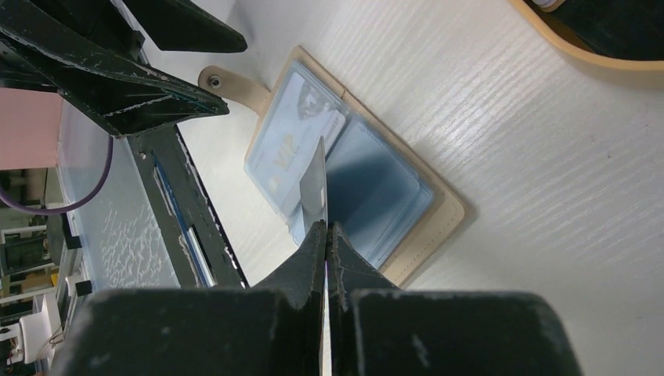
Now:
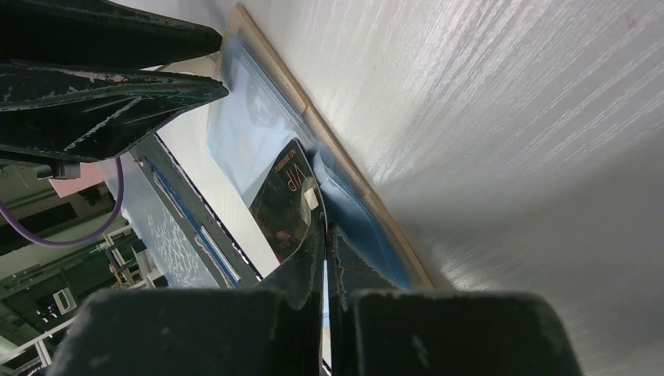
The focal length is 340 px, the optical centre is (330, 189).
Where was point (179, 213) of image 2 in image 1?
[169, 211]
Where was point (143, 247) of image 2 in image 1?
[77, 246]
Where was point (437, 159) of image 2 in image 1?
[464, 195]
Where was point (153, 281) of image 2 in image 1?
[75, 286]
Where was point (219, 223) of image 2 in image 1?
[218, 226]
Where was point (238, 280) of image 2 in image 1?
[213, 285]
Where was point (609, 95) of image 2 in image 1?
[576, 173]
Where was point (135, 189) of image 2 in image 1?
[112, 181]
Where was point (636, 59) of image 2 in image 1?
[590, 158]
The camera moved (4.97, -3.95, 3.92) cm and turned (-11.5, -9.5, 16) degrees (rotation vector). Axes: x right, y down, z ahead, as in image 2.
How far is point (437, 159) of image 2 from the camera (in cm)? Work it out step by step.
In image 1: (464, 195)
Lens distortion: small
Without the rotation = (464, 195) rotated by (11.5, 9.5, -16) degrees = (525, 74)
Shift in x = 525 - 437 = 88 px
Pixels from centre = 525 - 330 = 195 px
Depth = (focal length * move right - pixels from centre * move ahead) / shift = (340 * 4.97 - 195 * 3.92) / 88 = (1689.8 - 764.4) / 88 = 925.4 / 88 = 10.5 cm
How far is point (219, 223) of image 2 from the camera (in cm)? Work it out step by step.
In image 1: (218, 226)
Lens distortion: small
Without the rotation = (218, 226) rotated by (11.5, 9.5, -16) degrees = (282, 179)
Shift in x = 282 - 219 = 63 px
Pixels from centre = 282 - 330 = -48 px
Depth = (focal length * move right - pixels from centre * move ahead) / shift = (340 * 4.97 - (-48) * 3.92) / 63 = (1689.8 - (-188.16)) / 63 = 1877.96 / 63 = 29.8 cm
